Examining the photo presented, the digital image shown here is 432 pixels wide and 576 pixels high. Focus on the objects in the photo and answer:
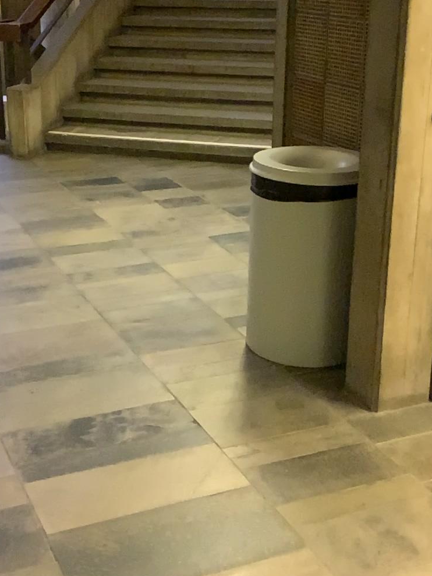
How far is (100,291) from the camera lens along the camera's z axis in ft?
13.2

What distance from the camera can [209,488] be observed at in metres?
2.64

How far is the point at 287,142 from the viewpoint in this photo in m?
4.16

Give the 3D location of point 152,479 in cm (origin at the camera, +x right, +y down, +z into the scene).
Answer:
(-18, 54, 268)

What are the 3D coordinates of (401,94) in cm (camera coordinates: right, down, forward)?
(55, -57, 273)

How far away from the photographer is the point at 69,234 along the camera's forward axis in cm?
476

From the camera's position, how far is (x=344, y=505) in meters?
2.58

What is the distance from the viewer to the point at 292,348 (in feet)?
11.1

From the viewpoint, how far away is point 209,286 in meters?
4.14

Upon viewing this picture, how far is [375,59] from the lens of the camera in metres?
2.74

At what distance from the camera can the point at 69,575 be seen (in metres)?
2.25
